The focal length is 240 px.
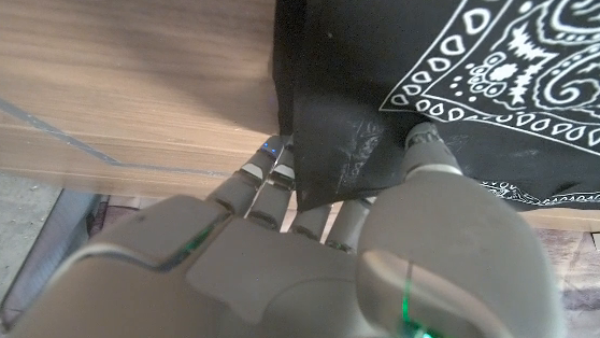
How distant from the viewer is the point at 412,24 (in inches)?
3.08

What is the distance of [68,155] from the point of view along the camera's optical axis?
0.965ft

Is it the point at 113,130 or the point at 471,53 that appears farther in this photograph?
the point at 113,130

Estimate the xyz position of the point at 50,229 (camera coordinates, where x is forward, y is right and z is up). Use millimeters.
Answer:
(490, -480, -109)

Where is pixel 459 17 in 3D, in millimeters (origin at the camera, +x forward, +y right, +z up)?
(75, 52, 45)

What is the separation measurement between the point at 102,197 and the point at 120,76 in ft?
1.74

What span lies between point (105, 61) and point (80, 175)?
34.8 cm

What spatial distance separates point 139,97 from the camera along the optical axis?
0.17m

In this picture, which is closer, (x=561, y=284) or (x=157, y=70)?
(x=157, y=70)

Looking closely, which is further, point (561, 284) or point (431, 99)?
point (561, 284)

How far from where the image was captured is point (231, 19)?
0.339ft

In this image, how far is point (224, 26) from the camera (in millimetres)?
107

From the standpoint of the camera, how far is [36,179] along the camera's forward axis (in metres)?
0.43

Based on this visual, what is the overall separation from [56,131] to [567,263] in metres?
1.02

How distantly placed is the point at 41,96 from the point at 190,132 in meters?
0.09

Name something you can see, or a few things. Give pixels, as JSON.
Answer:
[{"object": "bandana", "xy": [483, 81]}]

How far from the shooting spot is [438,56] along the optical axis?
0.277 ft

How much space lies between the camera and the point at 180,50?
122 millimetres
